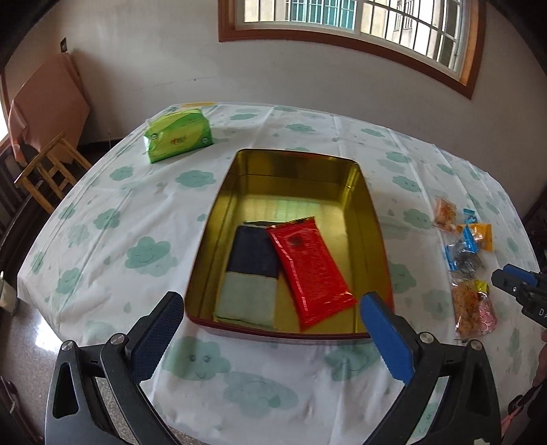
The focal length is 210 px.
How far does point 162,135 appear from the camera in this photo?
33.3 cm

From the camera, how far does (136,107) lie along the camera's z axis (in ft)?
3.958

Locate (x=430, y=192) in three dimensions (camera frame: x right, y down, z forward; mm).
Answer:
(316, -80, 329)

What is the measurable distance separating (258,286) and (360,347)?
121mm

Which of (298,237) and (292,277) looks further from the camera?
(298,237)

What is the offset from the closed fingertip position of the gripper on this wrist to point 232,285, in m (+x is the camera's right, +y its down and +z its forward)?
(-0.038, 0.015, 0.064)

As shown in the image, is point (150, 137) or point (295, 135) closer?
point (150, 137)

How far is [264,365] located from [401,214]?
0.285m

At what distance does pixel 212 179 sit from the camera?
1.046ft

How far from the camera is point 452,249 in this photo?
22.9 cm

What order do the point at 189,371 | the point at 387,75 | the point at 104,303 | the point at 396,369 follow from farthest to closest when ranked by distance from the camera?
1. the point at 387,75
2. the point at 104,303
3. the point at 189,371
4. the point at 396,369

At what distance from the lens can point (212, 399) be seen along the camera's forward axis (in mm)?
141

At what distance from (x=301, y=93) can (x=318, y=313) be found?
1.206 metres

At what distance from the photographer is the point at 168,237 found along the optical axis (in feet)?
0.817

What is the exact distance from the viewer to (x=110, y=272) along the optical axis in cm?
21.1

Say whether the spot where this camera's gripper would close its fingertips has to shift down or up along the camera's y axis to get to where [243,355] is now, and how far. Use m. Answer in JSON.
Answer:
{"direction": "down", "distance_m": 0.078}

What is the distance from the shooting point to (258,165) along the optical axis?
0.301m

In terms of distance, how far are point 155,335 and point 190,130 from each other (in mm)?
374

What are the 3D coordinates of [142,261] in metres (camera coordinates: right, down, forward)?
(-0.162, 0.035, 0.226)

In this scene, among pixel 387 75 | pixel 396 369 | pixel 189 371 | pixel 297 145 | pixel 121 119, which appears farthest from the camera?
pixel 121 119

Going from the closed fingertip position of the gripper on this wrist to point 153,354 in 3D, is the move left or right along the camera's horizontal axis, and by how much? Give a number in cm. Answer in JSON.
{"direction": "left", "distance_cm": 5.0}

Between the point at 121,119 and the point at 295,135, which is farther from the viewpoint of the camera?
the point at 121,119

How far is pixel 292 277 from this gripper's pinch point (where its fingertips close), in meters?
0.072

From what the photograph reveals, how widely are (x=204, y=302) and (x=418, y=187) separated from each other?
409mm

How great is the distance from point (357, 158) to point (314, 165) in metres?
0.142

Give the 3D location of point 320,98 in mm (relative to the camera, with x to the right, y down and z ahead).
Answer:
(277, -765, 1008)

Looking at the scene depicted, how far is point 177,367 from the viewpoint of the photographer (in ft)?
0.511
